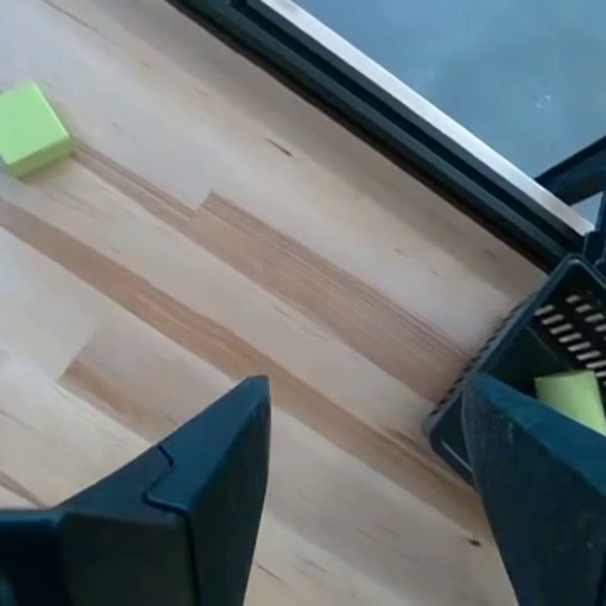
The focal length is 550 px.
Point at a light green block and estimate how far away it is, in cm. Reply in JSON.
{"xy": [21, 125], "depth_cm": 24.0}
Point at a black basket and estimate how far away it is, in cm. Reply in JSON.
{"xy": [574, 329], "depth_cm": 27.4}
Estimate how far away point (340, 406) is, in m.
0.268
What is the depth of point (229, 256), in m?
0.266
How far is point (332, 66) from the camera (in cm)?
27.8
